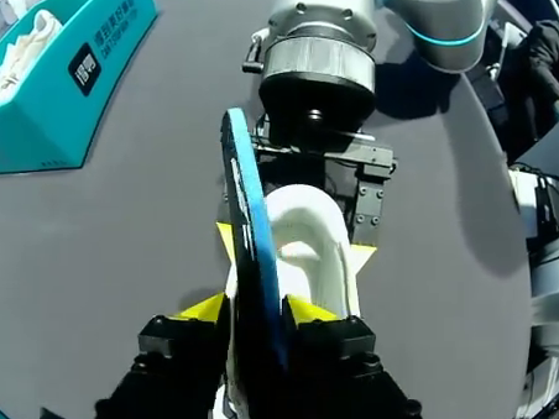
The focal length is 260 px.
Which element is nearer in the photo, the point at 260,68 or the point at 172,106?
the point at 260,68

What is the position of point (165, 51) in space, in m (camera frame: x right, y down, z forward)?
(-0.181, -0.252, 0.334)

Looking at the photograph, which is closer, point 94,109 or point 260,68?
point 260,68

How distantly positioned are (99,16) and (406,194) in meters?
0.451

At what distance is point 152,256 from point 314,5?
258 mm

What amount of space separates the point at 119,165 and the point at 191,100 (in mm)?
119

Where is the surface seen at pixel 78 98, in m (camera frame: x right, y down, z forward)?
(-0.242, -0.133, 0.226)

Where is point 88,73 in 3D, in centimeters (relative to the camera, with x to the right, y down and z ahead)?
(-24.1, -17.2, 23.3)

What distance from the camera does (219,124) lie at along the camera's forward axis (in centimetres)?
28.4

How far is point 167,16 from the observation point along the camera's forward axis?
377 millimetres

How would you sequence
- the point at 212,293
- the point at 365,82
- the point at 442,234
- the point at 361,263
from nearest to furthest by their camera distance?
the point at 365,82, the point at 361,263, the point at 212,293, the point at 442,234

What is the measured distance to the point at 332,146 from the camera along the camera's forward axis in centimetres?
17.5

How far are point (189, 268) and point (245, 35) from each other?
0.357 meters

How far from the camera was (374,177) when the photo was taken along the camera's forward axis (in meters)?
0.183

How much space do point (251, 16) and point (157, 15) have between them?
204mm

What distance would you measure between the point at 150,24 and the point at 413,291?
59.0cm

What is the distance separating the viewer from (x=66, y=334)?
19.0 cm

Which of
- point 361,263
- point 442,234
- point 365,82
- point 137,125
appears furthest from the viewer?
point 137,125

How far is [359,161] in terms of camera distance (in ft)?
0.573

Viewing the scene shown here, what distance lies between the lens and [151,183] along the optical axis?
0.255 meters

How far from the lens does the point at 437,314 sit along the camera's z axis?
0.221 meters

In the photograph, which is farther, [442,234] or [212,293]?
[442,234]

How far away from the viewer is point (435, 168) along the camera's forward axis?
0.915ft
